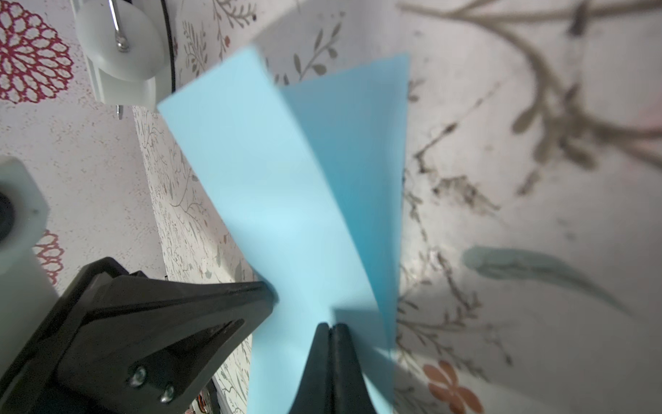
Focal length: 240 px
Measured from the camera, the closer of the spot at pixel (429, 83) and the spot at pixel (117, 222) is the spot at pixel (429, 83).
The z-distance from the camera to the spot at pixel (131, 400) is 11.4 cm.
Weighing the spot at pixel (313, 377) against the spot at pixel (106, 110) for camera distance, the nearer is the spot at pixel (313, 377).
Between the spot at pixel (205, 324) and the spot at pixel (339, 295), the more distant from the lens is the spot at pixel (205, 324).
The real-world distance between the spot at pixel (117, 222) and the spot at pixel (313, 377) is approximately 72.3 cm.
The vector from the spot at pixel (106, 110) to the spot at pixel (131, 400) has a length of 65.9 cm.
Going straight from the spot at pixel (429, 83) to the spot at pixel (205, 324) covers 13.2 cm.
